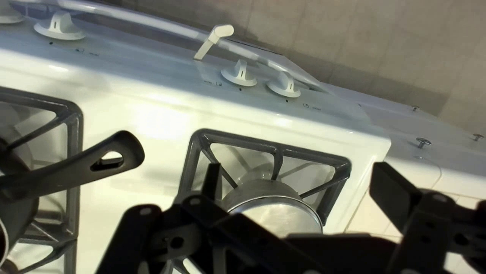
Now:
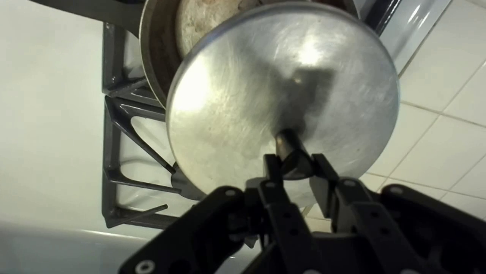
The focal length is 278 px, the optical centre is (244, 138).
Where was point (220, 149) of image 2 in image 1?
out of view
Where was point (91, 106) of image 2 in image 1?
hidden
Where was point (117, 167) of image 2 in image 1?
out of view
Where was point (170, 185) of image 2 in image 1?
out of view
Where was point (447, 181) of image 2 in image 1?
out of view
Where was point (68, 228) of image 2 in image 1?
out of view
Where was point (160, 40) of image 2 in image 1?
hidden
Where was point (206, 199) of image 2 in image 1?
on the gripper
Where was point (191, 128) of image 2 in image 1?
out of view
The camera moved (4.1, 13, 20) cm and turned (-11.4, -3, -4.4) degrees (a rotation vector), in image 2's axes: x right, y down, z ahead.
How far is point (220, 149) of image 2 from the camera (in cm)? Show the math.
Match in image 1: out of view, so can't triangulate
Depth ≈ 18.0 cm
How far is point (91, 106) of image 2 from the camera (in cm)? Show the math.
Match in image 1: hidden, so can't triangulate
Depth ≈ 32.3 cm
